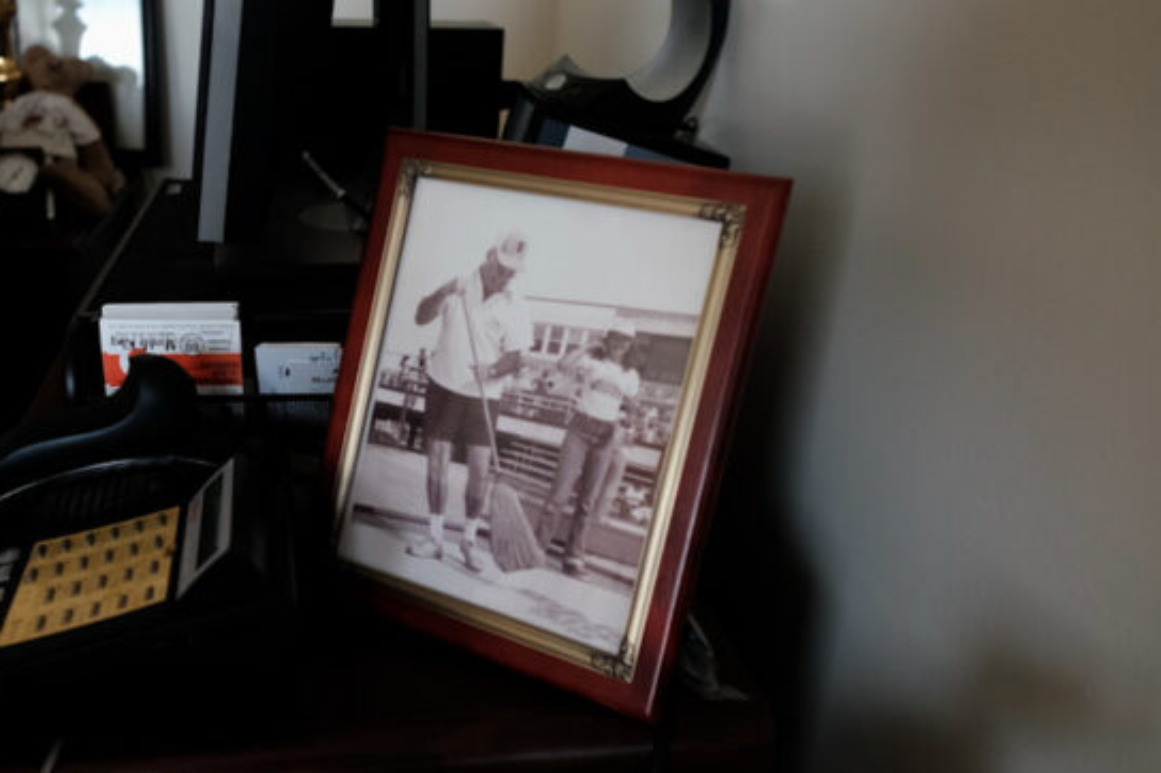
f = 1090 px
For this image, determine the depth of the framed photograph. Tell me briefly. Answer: Maybe 0.566m.
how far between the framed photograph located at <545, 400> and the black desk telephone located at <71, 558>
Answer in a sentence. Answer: I'd say 0.262m.
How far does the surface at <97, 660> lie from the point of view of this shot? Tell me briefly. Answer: 0.516m, roughly.
